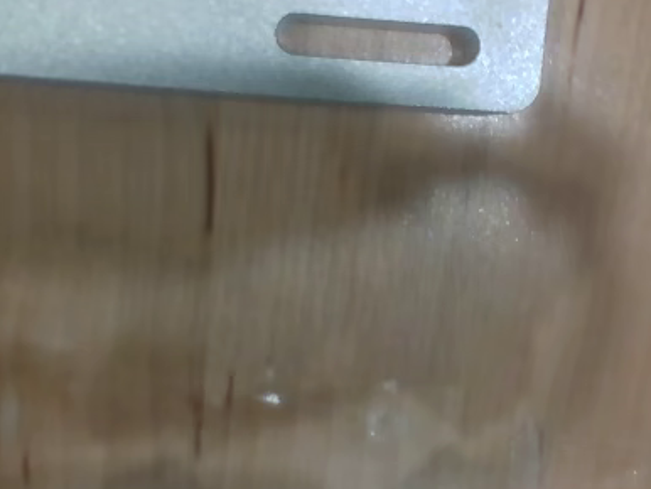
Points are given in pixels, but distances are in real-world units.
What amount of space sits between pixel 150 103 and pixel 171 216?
0.02 m

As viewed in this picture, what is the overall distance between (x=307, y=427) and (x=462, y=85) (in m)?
0.06

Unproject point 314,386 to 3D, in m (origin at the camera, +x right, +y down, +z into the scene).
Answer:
(-0.002, 0.024, 0.174)

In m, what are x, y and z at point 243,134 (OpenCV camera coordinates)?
(-0.013, -0.018, 0.167)

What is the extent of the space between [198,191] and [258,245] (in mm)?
13

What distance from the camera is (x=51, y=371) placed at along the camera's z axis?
0.17 m

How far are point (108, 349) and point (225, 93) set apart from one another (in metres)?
0.05

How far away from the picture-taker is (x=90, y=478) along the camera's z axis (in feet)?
0.56

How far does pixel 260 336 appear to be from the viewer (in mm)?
171

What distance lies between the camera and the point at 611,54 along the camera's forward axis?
0.570ft

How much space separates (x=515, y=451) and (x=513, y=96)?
6.1cm

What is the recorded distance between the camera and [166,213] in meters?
0.17

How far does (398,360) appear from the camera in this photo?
0.17 m

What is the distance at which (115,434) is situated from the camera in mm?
171

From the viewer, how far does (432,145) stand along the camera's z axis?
0.17 m

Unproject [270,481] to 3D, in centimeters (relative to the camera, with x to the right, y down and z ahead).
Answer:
(-0.9, 4.1, 17.5)

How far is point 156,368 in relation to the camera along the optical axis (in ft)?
0.56
